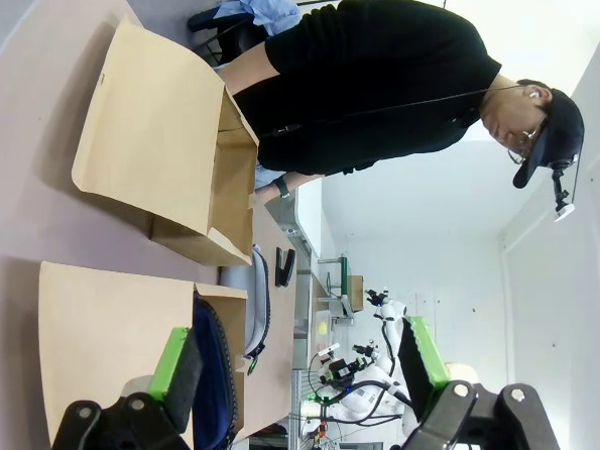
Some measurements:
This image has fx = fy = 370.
(1) What's the camera depth reading for the spot at pixel (221, 396) (centimetres)?
Solution: 41.5 cm.
(2) The navy pouch at pixel (214, 379) — depth (centimetres)?
Solution: 42.5 cm.
(3) does the spot at pixel (574, 66) sit further than 100 cm away from the lens
Solution: Yes.
(4) The spot at pixel (18, 278) nearer to the lens than the spot at pixel (597, 222)?
Solution: Yes.
(5) The spot at pixel (350, 14) — depth (centimetres)?
Solution: 61.0 cm.
(6) How far apart are the spot at pixel (34, 328) and the navy pouch at pixel (214, 379) in real space, point to point (centimetres)?
Solution: 23.5 cm.
